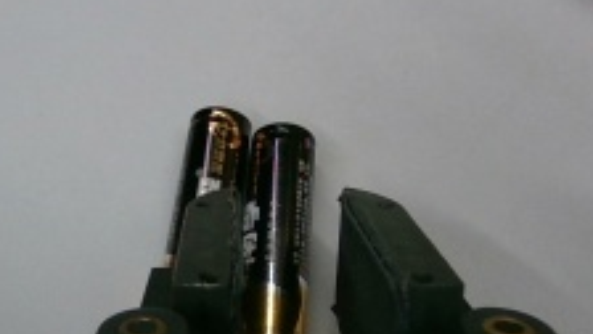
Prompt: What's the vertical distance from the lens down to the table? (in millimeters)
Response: The camera is at 117 millimetres.

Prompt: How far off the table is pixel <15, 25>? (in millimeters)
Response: It's 0 millimetres up.

